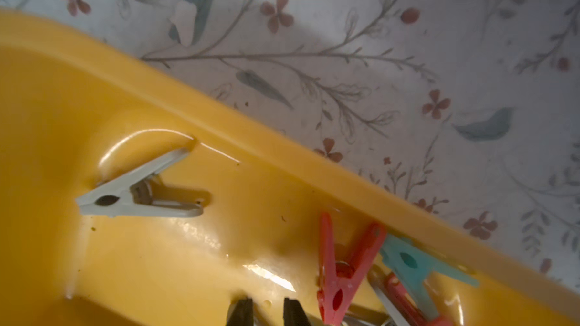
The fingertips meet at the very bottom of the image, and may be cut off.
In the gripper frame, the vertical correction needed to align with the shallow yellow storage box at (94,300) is 23 mm down.
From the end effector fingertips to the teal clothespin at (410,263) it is 75 mm.
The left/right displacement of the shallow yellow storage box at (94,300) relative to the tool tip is 102 mm to the left.
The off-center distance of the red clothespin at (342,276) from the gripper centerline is 37 mm to the right.
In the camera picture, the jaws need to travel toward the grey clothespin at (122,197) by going up.
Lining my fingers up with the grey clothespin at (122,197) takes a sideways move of 68 mm to the left.
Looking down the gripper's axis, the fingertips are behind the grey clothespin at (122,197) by 25 mm.
